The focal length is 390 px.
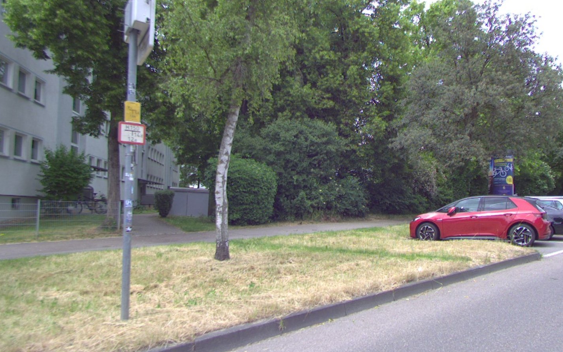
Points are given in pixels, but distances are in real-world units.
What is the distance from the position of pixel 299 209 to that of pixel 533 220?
10.8 meters

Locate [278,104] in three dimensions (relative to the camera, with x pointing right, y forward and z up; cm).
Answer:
(-14, 2095, 365)

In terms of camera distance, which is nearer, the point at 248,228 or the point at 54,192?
the point at 248,228

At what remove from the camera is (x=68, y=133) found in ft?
68.1

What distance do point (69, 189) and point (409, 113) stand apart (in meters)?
16.4

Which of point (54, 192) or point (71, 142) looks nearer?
point (54, 192)

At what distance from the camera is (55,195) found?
17.5 meters

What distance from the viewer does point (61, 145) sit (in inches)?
715

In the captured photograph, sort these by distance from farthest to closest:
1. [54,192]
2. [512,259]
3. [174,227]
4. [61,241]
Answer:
[54,192] → [174,227] → [61,241] → [512,259]

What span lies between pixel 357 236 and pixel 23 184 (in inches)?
562

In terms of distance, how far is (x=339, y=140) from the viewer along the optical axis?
20.6 m

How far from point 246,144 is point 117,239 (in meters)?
8.24

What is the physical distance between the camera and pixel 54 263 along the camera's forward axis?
771cm

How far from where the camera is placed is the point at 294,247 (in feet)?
33.0

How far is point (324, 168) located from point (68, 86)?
12.1 m

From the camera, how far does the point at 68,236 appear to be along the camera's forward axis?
1299cm

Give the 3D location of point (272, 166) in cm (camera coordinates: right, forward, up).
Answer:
(-41, 1896, 46)

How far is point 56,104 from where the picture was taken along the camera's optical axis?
20.0 meters

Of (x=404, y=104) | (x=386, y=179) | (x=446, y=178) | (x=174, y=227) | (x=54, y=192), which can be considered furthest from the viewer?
(x=446, y=178)

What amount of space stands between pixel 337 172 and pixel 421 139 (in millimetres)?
6097

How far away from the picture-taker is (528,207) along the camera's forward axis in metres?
11.4

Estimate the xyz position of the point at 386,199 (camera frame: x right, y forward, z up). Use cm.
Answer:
(640, 2354, -137)

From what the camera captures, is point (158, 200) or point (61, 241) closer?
point (61, 241)
